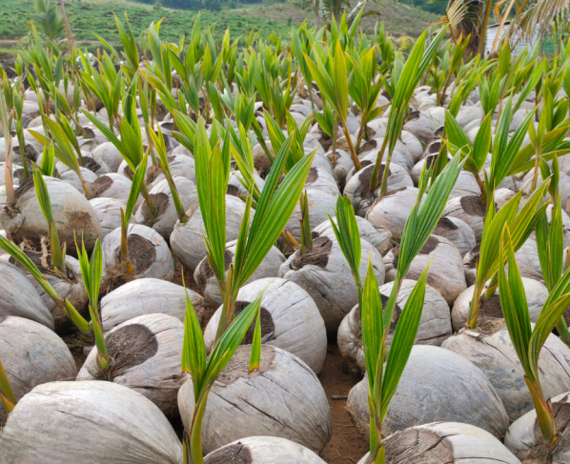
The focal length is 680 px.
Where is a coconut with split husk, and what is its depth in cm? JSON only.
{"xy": [434, 394], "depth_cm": 95.6}
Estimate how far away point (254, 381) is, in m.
0.94
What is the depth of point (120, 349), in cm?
105.6
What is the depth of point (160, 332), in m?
1.07
